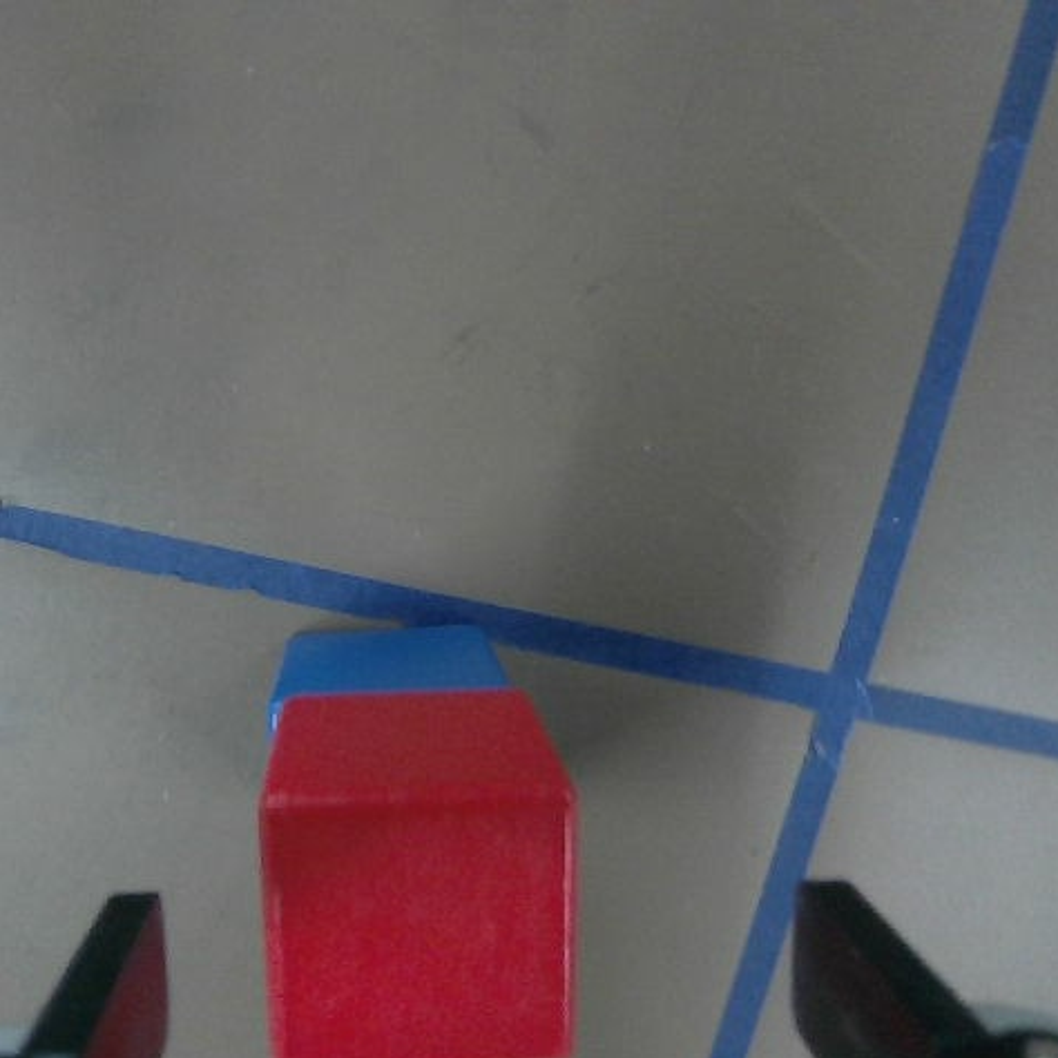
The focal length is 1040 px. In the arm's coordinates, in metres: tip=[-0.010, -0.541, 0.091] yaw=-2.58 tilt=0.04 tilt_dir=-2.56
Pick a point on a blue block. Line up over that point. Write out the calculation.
Blue block: pixel (447, 657)
Spot straight below the gripper: (471, 908)
Error right in the image ≈ 0.003 m
Error up in the image ≈ 0.024 m
Image right, in the arm's axes = (cos(yaw), sin(yaw)) = (cos(-2.58), sin(-2.58)) = (-0.846, -0.533)
Image up, in the arm's axes = (-sin(yaw), cos(yaw)) = (0.533, -0.846)
Move = error right × image right + error up × image up = 0.003 × (-0.846, -0.533) + 0.024 × (0.533, -0.846) = (0.010, -0.022) m
New position = tip + move = (-0.010, -0.541) + (0.010, -0.022) = (0.000, -0.563) m
Distance to move = √(0.010² + (-0.022)²) = 0.024 m
Lined up to begin with (within 0.02 m)? 0.024 ≥ 0.02, so no
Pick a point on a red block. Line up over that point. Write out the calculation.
Red block: pixel (418, 809)
Spot straight below the gripper: (471, 908)
Error right in the image ≈ -0.007 m
Error up in the image ≈ 0.016 m
Image right, in the arm's axes = (cos(yaw), sin(yaw)) = (cos(-2.58), sin(-2.58)) = (-0.846, -0.533)
Image up, in the arm's axes = (-sin(yaw), cos(yaw)) = (0.533, -0.846)
Move = error right × image right + error up × image up = -0.007 × (-0.846, -0.533) + 0.016 × (0.533, -0.846) = (0.014, -0.010) m
New position = tip + move = (-0.010, -0.541) + (0.014, -0.010) = (0.004, -0.551) m
Distance to move = √(0.014² + (-0.010)²) = 0.017 m
Lined up to begin with (within 0.02 m)? 0.017 < 0.02, so yes
